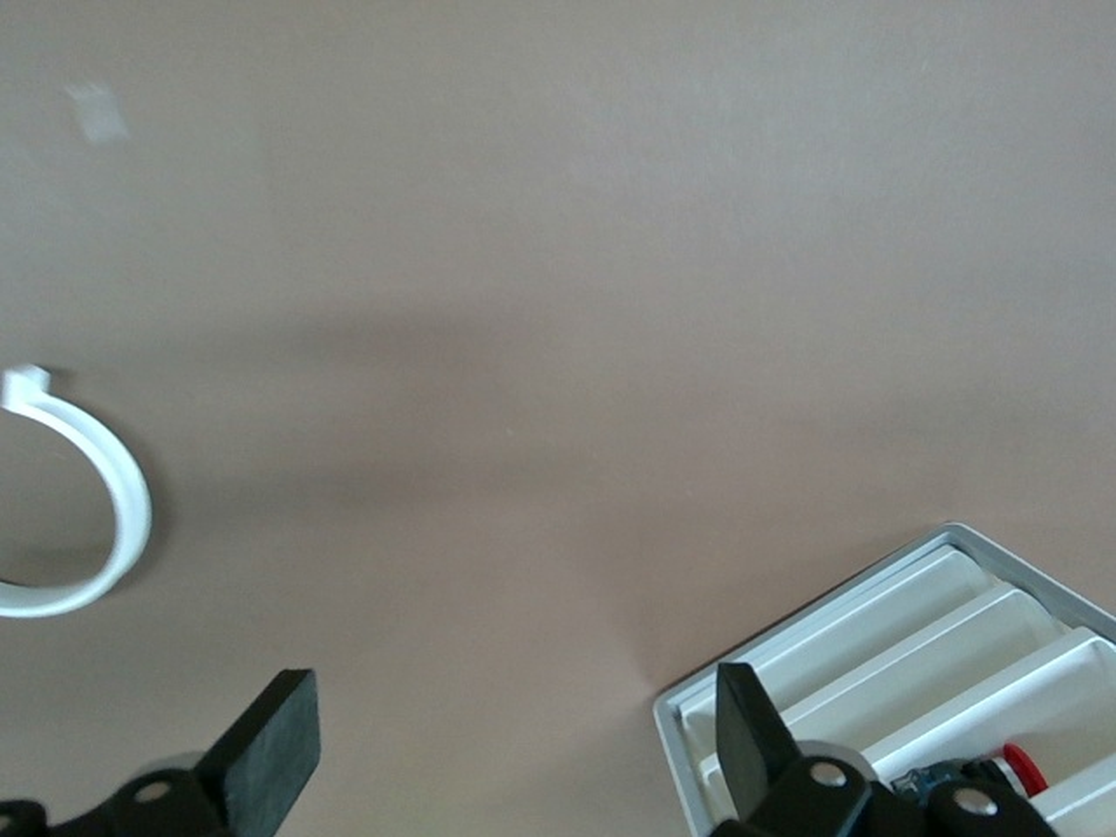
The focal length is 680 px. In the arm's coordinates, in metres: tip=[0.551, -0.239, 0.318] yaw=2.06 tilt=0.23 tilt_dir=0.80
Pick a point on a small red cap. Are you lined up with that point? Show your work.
Small red cap: pixel (1022, 764)
Where the gripper would land: (514, 377)
Error right in the picture: about 0.280 m
Error up in the picture: about -0.195 m
Picture right, in the arm's axes = (cos(yaw), sin(yaw)) = (cos(2.06), sin(2.06)) = (-0.470, 0.883)
Picture up, in the arm's axes = (-sin(yaw), cos(yaw)) = (-0.883, -0.470)
Move = error right * picture right + error up * picture up = 0.280 * (-0.470, 0.883) + (-0.195) * (-0.883, -0.470) = (0.041, 0.339) m
Goal = tip + move = (0.551, -0.239) + (0.041, 0.339) = (0.592, 0.100) m
Distance to move = sqrt(0.041^2 + 0.339^2) = 0.341 m
Lined up (within 0.02 m)? 0.341 >= 0.02, so no
